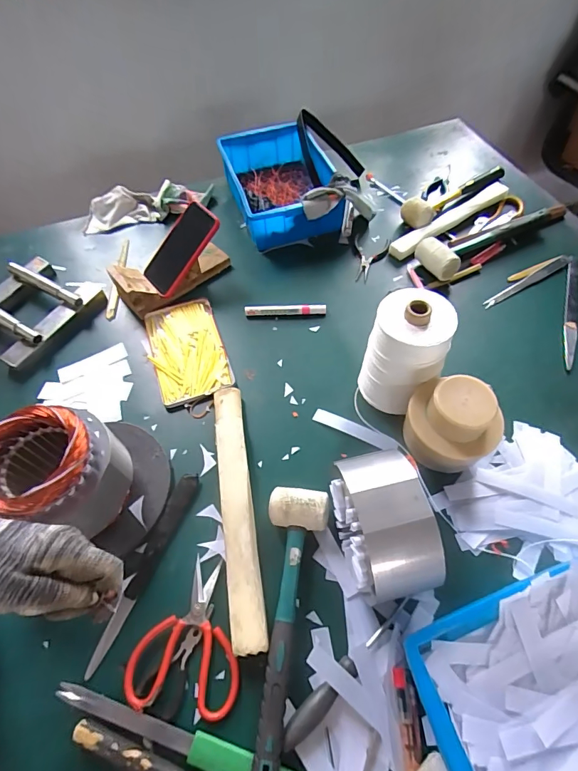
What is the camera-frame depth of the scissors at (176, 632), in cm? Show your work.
Opposite edges: (197, 555), (198, 713)
True span across the view ~ 17.9 cm
Apparent span = sqrt((198 - 197)**2 + (713 - 555)**2) = 158 px
Focal length ~ 410 px
Depth = focal length * true span / apparent span = 410 * 17.9 / 158 = 46.4 cm
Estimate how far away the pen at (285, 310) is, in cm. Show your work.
Opposite edges: (244, 311), (326, 310)
True span across the view ~ 14.4 cm
Apparent span = sqrt((326 - 244)**2 + (311 - 310)**2) = 82 px
Depth = focal length * true span / apparent span = 410 * 14.4 / 82 = 72.0 cm
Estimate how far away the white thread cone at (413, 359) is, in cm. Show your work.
Opposite edges: (426, 289), (388, 414)
True span across the view ~ 17.8 cm
Apparent span = sqrt((426 - 388)**2 + (414 - 289)**2) = 131 px
Depth = focal length * true span / apparent span = 410 * 17.8 / 131 = 55.7 cm
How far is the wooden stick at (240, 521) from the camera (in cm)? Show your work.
Opposite edges: (224, 387), (251, 655)
True span across the view ~ 35.1 cm
Apparent span = sqrt((251 - 224)**2 + (655 - 387)**2) = 269 px
Depth = focal length * true span / apparent span = 410 * 35.1 / 269 = 53.5 cm
